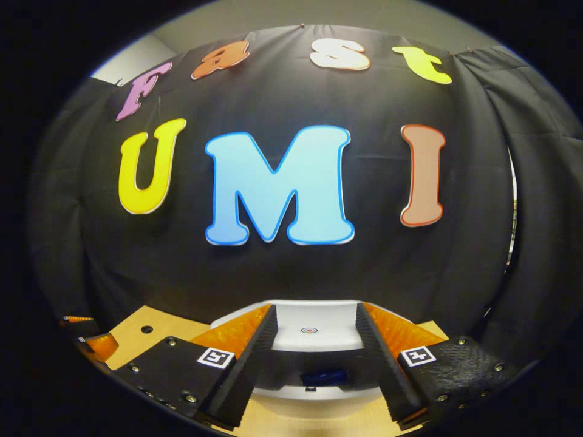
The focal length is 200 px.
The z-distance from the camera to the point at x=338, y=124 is 386 mm.
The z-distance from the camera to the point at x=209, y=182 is 431 mm.
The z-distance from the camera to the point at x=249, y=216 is 423 mm.
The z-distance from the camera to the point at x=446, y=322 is 418 mm.
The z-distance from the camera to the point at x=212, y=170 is 427 mm.
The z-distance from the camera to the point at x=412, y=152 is 374 mm.
